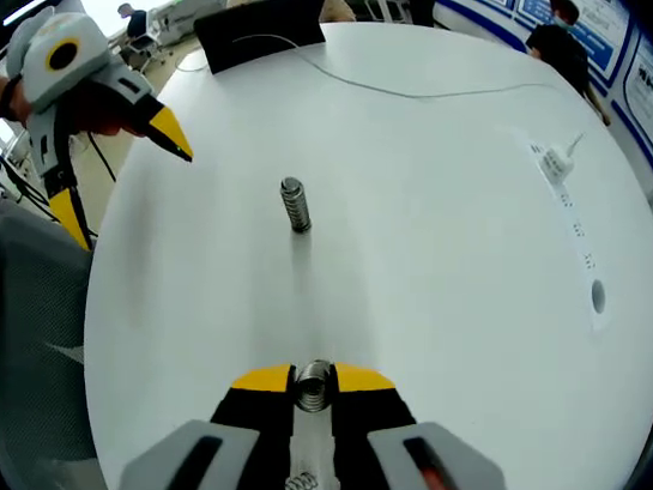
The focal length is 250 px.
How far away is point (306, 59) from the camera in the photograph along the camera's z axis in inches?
13.45

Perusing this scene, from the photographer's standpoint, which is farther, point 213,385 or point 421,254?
point 421,254

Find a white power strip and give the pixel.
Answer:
(567, 189)

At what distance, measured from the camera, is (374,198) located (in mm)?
216

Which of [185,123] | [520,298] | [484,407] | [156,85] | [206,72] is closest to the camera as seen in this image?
[484,407]

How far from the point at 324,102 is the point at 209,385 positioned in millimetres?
323

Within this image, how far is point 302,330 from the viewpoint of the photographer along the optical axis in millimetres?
173

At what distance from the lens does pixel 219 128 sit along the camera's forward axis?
272 mm

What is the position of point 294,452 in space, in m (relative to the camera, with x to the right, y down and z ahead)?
(-0.021, 0.149, 0.135)

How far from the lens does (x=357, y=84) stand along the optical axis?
0.969ft

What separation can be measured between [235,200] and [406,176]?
163 millimetres

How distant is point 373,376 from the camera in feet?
0.291

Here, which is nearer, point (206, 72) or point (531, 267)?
point (531, 267)

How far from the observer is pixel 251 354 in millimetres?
167

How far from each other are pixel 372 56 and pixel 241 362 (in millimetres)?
464

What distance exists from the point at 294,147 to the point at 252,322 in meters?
0.175

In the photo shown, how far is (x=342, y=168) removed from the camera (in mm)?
231

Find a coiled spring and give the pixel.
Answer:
(312, 386)

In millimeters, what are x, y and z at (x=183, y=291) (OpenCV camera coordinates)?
(-121, 40, 188)
